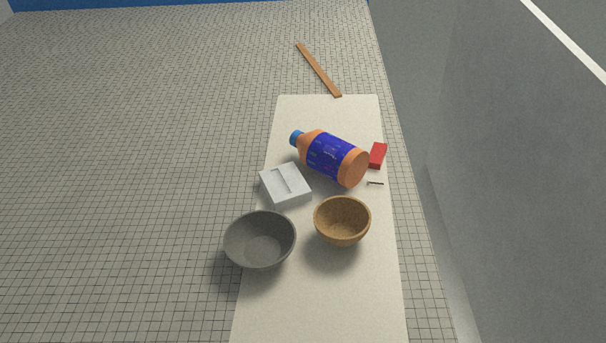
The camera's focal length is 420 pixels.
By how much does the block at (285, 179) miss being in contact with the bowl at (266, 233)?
2.8 centimeters
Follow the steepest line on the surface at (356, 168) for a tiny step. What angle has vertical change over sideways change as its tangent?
90 deg
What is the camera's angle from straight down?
48 deg
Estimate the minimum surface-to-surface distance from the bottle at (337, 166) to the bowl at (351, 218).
3.9 centimeters
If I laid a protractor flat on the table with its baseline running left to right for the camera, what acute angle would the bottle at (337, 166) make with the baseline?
42 deg
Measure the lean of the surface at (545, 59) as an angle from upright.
0 deg
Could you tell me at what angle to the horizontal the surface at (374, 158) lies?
0 deg
